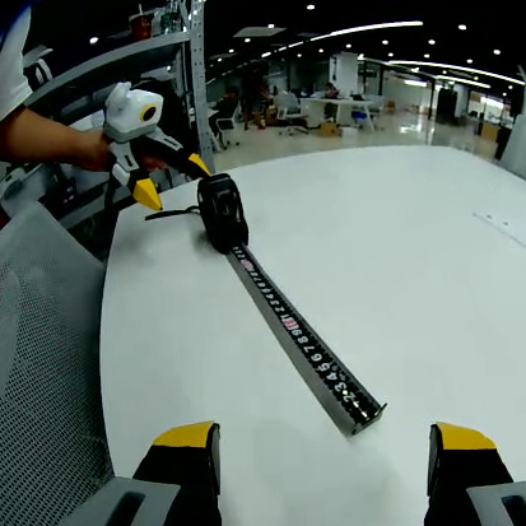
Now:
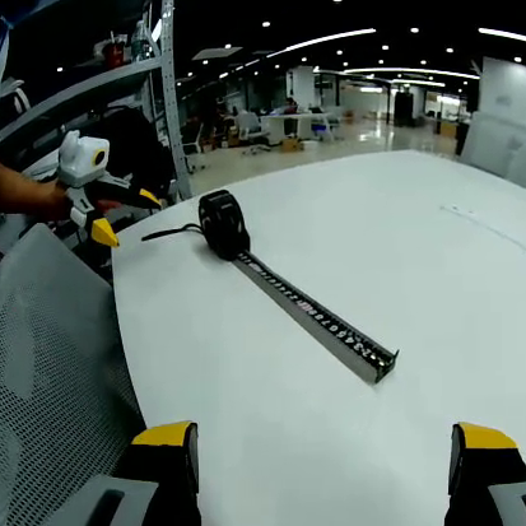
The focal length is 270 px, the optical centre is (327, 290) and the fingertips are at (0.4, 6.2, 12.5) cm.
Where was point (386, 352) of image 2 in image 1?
[373, 401]
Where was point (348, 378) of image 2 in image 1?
[323, 418]
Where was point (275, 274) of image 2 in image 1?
[267, 276]
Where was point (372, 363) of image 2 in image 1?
[353, 411]
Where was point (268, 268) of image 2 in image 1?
[260, 267]
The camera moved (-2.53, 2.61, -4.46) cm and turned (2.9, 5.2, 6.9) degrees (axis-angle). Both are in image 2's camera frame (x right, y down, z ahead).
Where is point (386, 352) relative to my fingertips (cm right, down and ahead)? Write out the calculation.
Match in image 1: (373, 401)
Lens distortion: small
With the camera's turn undone = (373, 401) rotated by (-2.9, -5.2, -6.9) degrees = (363, 411)
Disparity in y = 411 − 352 = 59 px
Pixels from centre = 411 − 290 = 121 px
Depth = (focal length × move down − pixels from centre × move ahead) ÷ disparity = (270 × 2.61 − 121 × (-4.46)) ÷ 59 = (704.7 − (-539.66)) ÷ 59 = 1244.36 ÷ 59 = 21.1 cm
Right of the camera ≈ 4.8 cm
Down from the camera ≈ 5.0 cm
From the fingertips = (right, down, depth) − fingertips = (4.8, 5.0, 21.1) − (0.4, 6.2, 12.5) = (4.4, -1.2, 8.6) cm
Between the fingers? no
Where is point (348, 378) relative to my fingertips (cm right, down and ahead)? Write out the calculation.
Match in image 1: (323, 418)
Lens distortion: too large to triangulate
Depth ≈ 20.2 cm
Right of the camera ≈ 1.6 cm
Down from the camera ≈ 6.9 cm
From the fingertips = (right, down, depth) − fingertips = (1.6, 6.9, 20.2) − (0.4, 6.2, 12.5) = (1.2, 0.7, 7.7) cm
Between the fingers? no
